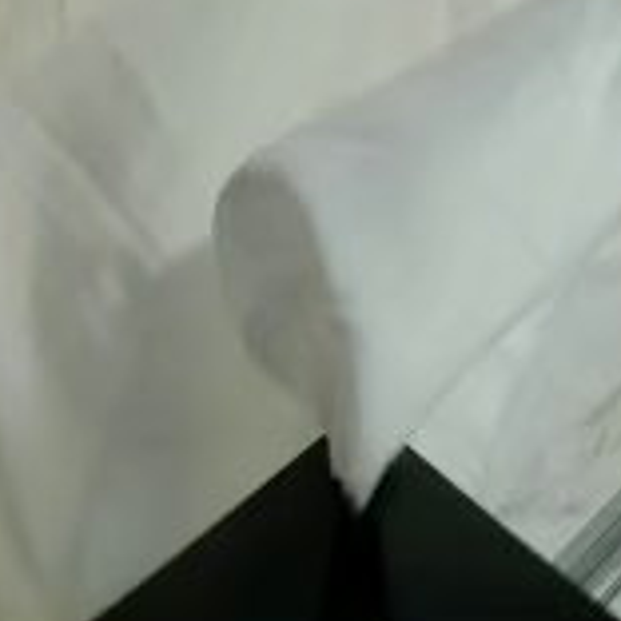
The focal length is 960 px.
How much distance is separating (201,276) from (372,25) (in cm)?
10.8

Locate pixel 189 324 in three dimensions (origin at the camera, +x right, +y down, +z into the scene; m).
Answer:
(-0.039, 0.005, 0.311)

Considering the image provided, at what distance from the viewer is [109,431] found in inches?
11.89

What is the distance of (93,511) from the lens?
302 mm

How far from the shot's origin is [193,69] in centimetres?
30.0

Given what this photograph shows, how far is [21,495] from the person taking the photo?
28.9cm

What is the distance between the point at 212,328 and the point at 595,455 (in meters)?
0.21

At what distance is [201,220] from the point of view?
309 mm

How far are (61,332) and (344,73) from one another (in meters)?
0.13

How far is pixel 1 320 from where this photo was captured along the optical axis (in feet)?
0.92

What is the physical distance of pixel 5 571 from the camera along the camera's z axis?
289 mm

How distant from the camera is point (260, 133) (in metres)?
0.32

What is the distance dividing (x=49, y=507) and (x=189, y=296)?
7.8 centimetres

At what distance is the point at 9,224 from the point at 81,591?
11.5 cm

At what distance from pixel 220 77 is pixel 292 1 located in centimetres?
3.7

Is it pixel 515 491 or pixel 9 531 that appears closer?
pixel 9 531

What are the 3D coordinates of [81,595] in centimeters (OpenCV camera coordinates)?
(-7.1, 8.9, 29.9)

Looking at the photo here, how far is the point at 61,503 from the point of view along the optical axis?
0.30 meters

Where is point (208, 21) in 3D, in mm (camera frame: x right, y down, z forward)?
(-32, -90, 300)

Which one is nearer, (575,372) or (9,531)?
(9,531)
